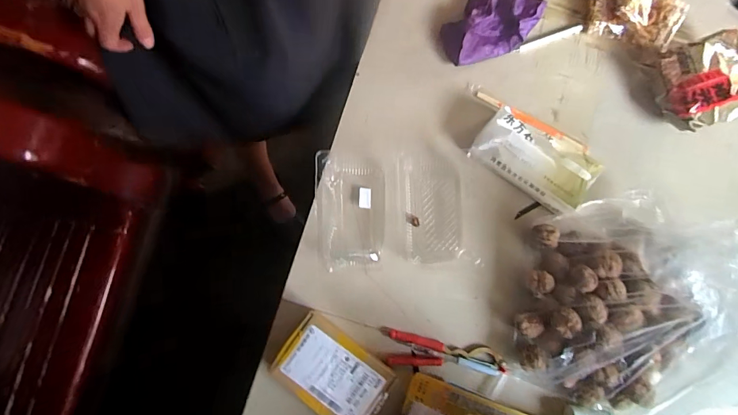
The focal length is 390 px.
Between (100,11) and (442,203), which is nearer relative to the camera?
(100,11)

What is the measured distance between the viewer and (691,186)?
610mm

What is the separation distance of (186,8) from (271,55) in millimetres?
113

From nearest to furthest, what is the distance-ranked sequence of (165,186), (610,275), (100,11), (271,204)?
(100,11), (610,275), (165,186), (271,204)

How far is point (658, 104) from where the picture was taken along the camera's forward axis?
627mm

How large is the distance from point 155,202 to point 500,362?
28.71 inches

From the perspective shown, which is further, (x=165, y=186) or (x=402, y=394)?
(x=165, y=186)

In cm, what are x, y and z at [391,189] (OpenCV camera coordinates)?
(3.5, -2.9, 61.5)

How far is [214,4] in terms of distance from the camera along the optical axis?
478 millimetres

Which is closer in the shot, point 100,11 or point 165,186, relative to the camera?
point 100,11

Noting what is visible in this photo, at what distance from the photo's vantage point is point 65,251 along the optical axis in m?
0.720

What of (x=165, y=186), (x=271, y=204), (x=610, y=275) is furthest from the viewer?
(x=271, y=204)

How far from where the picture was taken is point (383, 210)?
1.993 ft

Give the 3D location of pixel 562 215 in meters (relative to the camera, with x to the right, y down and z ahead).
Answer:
(0.287, 0.012, 0.582)

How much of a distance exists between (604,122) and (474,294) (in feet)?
1.166

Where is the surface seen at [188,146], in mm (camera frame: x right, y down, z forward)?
(-389, -131, 843)

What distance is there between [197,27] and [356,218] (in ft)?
1.097

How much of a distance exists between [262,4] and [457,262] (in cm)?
44.2

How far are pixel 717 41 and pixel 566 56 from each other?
0.208 m

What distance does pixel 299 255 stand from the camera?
0.592 metres

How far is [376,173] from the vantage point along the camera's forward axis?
2.041 feet

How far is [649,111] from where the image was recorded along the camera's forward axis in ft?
2.113

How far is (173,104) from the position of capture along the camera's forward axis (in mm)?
793
